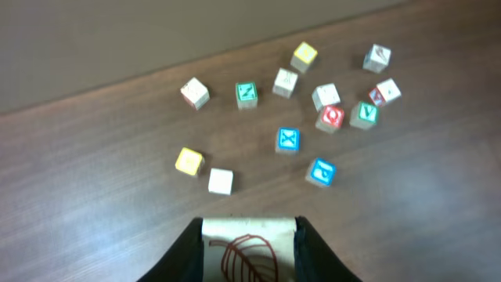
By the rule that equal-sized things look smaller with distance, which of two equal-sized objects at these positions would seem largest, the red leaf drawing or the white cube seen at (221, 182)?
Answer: the red leaf drawing
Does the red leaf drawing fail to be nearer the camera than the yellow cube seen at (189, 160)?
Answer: no
